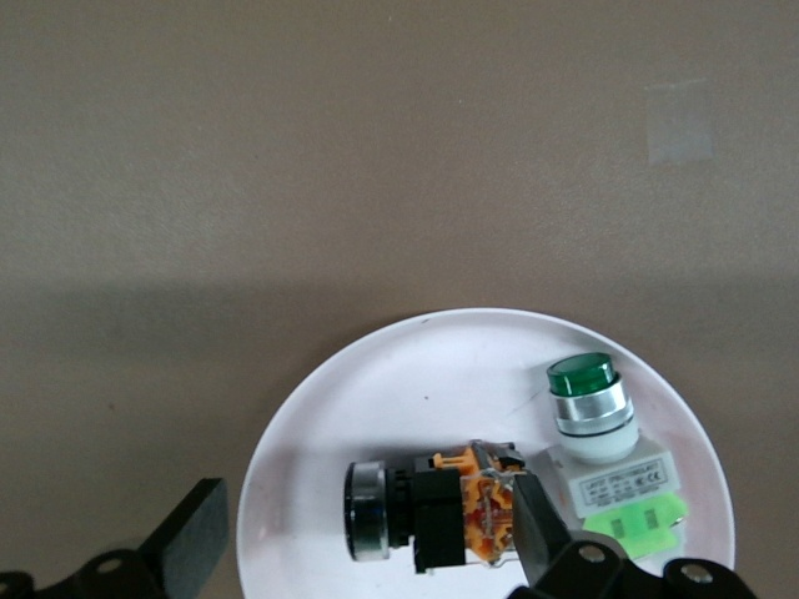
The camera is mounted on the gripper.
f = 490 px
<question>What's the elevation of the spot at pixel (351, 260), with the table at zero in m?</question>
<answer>0.000 m</answer>
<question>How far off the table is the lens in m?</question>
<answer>0.191 m</answer>
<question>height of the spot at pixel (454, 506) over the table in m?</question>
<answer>0.028 m</answer>
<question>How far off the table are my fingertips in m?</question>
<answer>0.033 m</answer>
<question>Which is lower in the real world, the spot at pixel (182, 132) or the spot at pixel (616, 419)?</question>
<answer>the spot at pixel (182, 132)</answer>
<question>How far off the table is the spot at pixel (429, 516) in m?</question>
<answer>0.029 m</answer>
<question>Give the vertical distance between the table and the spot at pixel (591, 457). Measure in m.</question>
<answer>0.025 m</answer>
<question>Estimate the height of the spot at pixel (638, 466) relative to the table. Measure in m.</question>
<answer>0.028 m</answer>
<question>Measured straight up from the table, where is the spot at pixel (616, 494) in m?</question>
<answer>0.028 m</answer>
